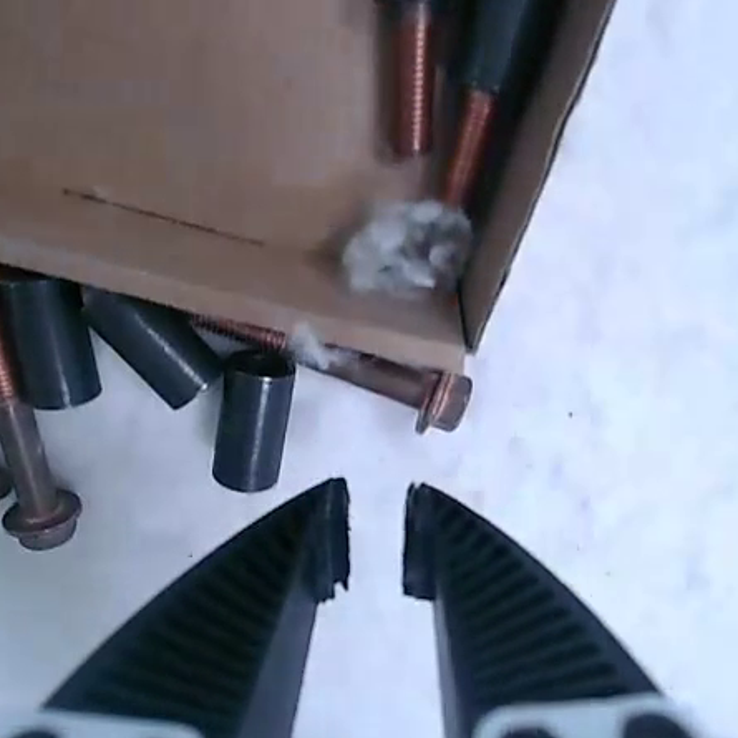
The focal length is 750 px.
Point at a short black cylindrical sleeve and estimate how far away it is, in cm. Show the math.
Position in the image: (254, 423)
Endpoints: (244, 490), (262, 349)
Apparent span = √((262 − 244)² + (490 − 349)²) = 142 px
True span ≈ 3.6 cm
Distance from the camera = focal length × true span ÷ apparent span = 750 × 3.6 ÷ 142 = 19.0 cm
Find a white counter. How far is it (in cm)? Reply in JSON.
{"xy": [710, 332], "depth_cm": 18.9}
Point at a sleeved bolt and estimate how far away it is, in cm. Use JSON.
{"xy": [498, 50], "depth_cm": 14.9}
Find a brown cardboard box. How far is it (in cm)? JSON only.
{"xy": [181, 233], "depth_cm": 17.1}
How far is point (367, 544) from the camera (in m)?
0.218
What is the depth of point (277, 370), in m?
0.182
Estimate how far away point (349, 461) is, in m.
0.208
